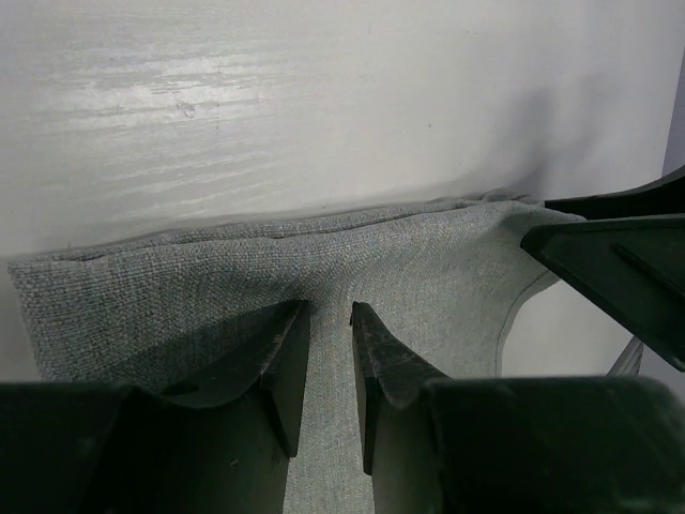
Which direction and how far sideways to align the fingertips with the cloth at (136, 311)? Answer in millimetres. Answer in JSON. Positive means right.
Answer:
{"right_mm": -49}
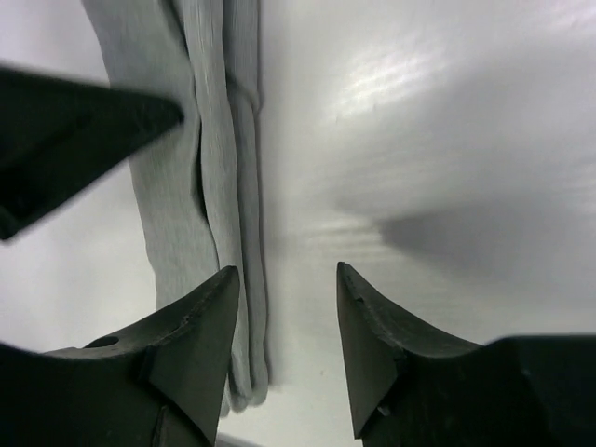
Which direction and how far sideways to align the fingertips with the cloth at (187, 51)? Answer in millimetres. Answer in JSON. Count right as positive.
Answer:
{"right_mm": -46}
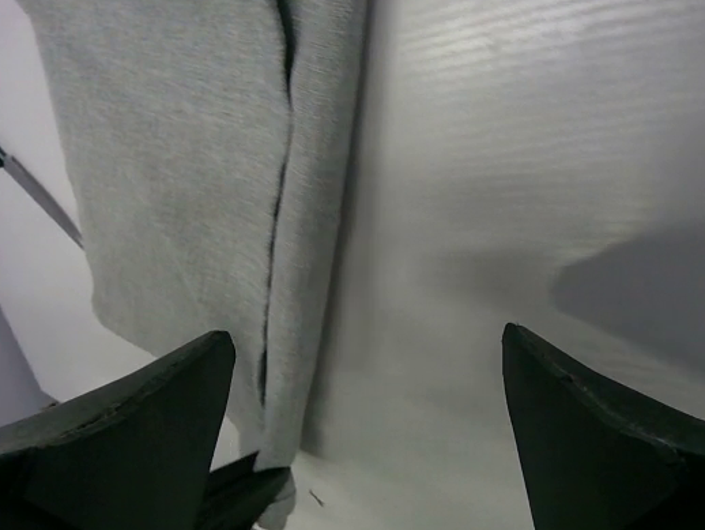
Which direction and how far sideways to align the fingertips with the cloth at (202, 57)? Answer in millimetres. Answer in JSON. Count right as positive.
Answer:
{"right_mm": -66}
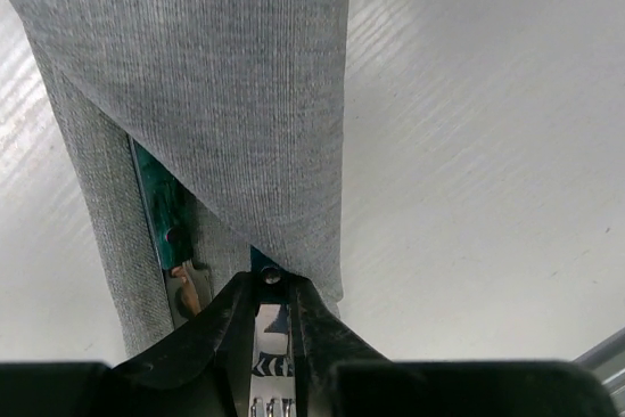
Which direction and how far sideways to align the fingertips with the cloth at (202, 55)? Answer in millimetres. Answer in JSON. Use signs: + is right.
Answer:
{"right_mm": -17}
